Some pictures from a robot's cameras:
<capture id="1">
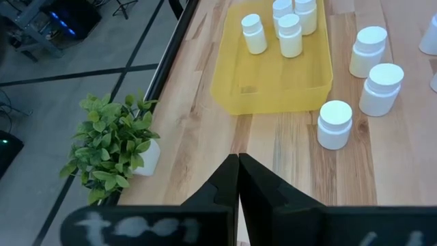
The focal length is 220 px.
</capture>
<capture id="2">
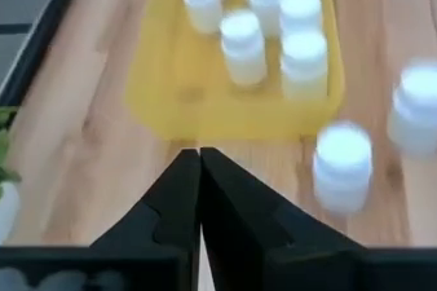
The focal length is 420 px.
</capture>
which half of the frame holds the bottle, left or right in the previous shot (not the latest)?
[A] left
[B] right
B
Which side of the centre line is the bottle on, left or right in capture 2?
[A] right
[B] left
A
